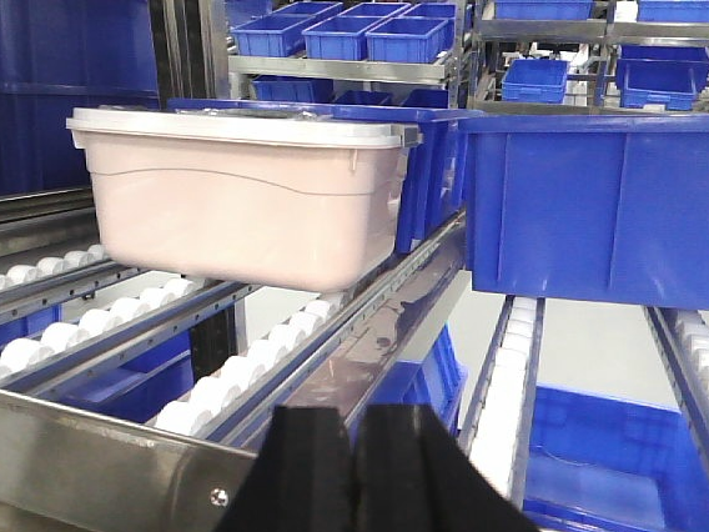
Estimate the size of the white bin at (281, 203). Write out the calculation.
Real span ≈ 29.1 cm
Edge pixels: (94, 194), (397, 209)
Apparent span = √((397 − 94)² + (209 − 194)²) = 303 px
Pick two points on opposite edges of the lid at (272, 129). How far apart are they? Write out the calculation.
Real span ≈ 31.4 cm
Edge pixels: (73, 116), (417, 139)
Apparent span = √((417 − 73)² + (139 − 116)²) = 345 px
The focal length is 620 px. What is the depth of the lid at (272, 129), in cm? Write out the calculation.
Distance = focal length × real span ÷ apparent span = 620 × 31.4 ÷ 345 = 56.4 cm
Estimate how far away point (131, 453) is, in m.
0.294
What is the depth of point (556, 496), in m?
1.174
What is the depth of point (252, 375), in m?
0.417
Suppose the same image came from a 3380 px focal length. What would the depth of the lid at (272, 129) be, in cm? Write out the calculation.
Distance = focal length × real span ÷ apparent span = 3380 × 31.4 ÷ 345 = 307.6 cm
